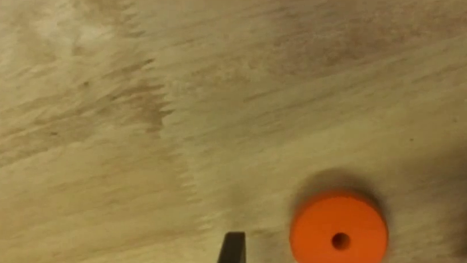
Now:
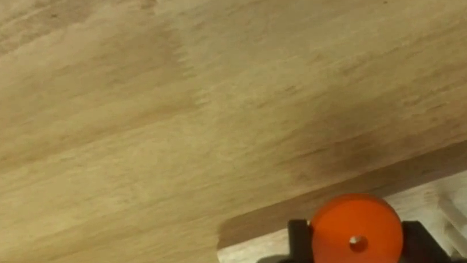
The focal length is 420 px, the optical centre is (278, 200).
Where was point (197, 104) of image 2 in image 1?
[200, 229]
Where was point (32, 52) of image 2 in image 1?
[28, 168]
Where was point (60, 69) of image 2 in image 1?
[56, 186]
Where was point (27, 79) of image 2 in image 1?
[21, 194]
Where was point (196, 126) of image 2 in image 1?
[198, 252]
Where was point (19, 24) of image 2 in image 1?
[17, 140]
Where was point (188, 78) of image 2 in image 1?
[192, 203]
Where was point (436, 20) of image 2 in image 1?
out of view
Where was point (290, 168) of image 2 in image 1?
out of view
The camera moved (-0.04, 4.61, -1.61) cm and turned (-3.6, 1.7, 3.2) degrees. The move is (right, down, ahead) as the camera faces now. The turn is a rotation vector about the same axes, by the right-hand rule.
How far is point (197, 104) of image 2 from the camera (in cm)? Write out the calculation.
In image 1: (200, 229)
Lens distortion: small
Without the rotation = (200, 229) rotated by (3.6, -1.7, -3.2) degrees = (188, 207)
Shift in y = 207 − 104 = 103 px
Pixels from centre = 207 − 200 = 7 px
Depth = (focal length × move down − pixels from centre × move ahead) ÷ shift = (420 × 4.61 − 7 × (-1.61)) ÷ 103 = (1936.2 − (-11.27)) ÷ 103 = 1947.47 ÷ 103 = 18.9 cm
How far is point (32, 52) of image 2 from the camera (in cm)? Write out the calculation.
In image 1: (28, 168)
Lens distortion: small
Without the rotation = (28, 168) rotated by (3.6, -1.7, -3.2) degrees = (7, 155)
Shift in y = 155 − 52 = 103 px
Pixels from centre = 155 − 200 = -45 px
Depth = (focal length × move down − pixels from centre × move ahead) ÷ shift = (420 × 4.61 − (-45) × (-1.61)) ÷ 103 = (1936.2 − 72.45) ÷ 103 = 1863.75 ÷ 103 = 18.1 cm
